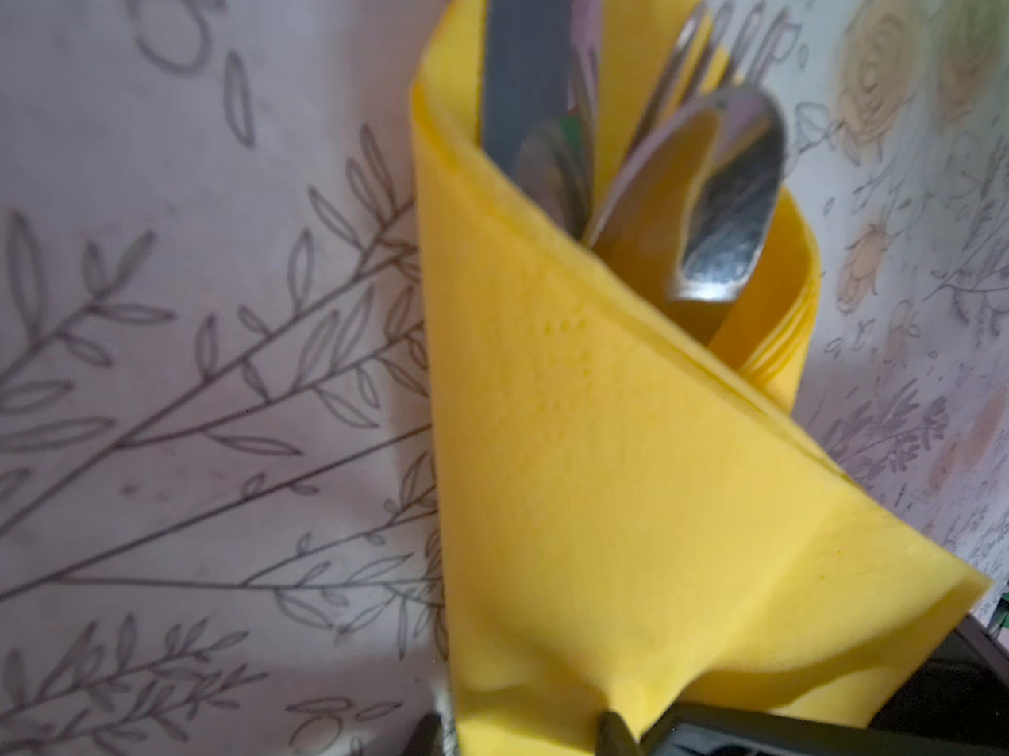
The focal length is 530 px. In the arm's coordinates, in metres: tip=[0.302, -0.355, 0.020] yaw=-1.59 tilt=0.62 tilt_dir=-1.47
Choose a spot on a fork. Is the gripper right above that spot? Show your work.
Fork: pixel (658, 97)
Where the gripper would land: (507, 731)
Gap right in the image ~ 0.026 m
Gap up in the image ~ 0.097 m
Image right, in the arm's axes = (cos(yaw), sin(yaw)) = (cos(-1.59), sin(-1.59)) = (-0.019, -1.000)
Image up, in the arm's axes = (-sin(yaw), cos(yaw)) = (1.000, -0.019)
Move = gap right * image right + gap up * image up = 0.026 * (-0.019, -1.000) + 0.097 * (1.000, -0.019) = (0.097, -0.028) m
New position = tip + move = (0.302, -0.355) + (0.097, -0.028) = (0.399, -0.383) m
Length of the move = sqrt(0.097**2 + (-0.028)**2) = 0.101 m
Lined up (within 0.02 m)? 0.101 >= 0.02, so no
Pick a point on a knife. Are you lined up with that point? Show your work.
Knife: pixel (526, 45)
Where the gripper would land: (507, 731)
Gap right in the image ~ 0.004 m
Gap up in the image ~ 0.099 m
Image right, in the arm's axes = (cos(yaw), sin(yaw)) = (cos(-1.59), sin(-1.59)) = (-0.019, -1.000)
Image up, in the arm's axes = (-sin(yaw), cos(yaw)) = (1.000, -0.019)
Move = gap right * image right + gap up * image up = 0.004 * (-0.019, -1.000) + 0.099 * (1.000, -0.019) = (0.099, -0.006) m
New position = tip + move = (0.302, -0.355) + (0.099, -0.006) = (0.401, -0.361) m
Length of the move = sqrt(0.099**2 + (-0.006)**2) = 0.099 m
Lined up (within 0.02 m)? 0.099 >= 0.02, so no
